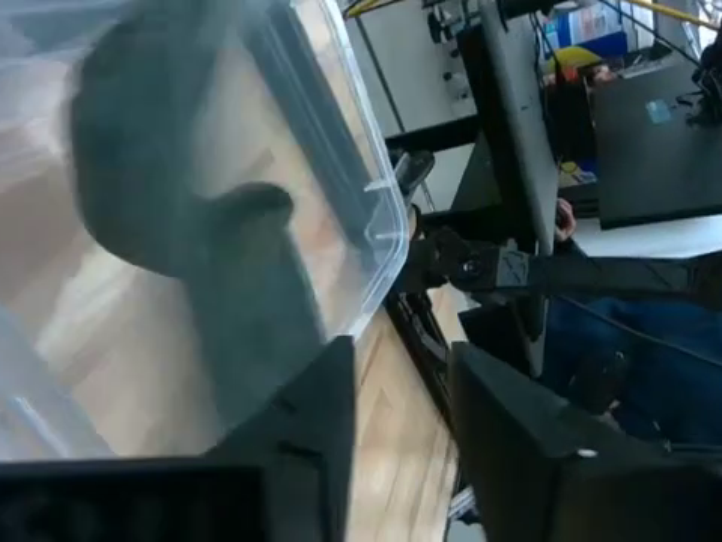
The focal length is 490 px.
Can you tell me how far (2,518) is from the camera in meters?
0.04

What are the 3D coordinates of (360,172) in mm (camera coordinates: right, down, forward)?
(0, -70, 346)

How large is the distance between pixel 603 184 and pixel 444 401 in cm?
47.6

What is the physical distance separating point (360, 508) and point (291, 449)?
0.51m

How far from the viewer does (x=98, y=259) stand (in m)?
0.30

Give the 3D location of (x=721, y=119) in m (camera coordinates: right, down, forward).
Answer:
(0.639, -0.268, 0.851)

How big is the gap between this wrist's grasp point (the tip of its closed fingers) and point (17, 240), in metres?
0.25

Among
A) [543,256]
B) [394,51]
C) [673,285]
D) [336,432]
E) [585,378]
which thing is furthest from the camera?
[394,51]

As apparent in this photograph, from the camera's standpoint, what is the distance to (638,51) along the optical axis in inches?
37.48

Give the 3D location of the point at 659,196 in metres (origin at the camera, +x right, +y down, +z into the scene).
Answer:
(0.471, -0.117, 0.759)

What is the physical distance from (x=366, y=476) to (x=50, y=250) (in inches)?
15.46

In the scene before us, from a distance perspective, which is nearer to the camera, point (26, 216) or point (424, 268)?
point (26, 216)

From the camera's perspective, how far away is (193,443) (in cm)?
34.2

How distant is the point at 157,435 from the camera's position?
31.8 centimetres

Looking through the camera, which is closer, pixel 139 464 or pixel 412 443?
pixel 139 464

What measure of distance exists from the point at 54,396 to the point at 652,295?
1.576 ft

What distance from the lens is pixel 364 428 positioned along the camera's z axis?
53.8cm

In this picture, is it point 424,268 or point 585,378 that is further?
point 585,378

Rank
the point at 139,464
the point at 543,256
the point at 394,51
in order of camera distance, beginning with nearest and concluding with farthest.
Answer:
1. the point at 139,464
2. the point at 543,256
3. the point at 394,51

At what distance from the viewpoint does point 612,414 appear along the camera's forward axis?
1.25 m

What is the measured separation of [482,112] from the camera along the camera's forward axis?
776 millimetres

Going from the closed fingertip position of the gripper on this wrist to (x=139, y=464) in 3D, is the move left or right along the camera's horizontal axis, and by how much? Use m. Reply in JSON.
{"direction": "left", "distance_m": 0.028}

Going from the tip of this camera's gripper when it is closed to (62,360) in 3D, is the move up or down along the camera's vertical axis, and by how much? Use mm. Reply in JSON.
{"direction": "down", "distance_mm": 30}

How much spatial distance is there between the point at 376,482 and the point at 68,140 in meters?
0.45

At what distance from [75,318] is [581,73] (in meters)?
1.02

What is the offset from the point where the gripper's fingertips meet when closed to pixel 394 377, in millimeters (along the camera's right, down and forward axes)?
(32, 113, 503)

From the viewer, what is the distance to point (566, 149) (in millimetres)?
1025
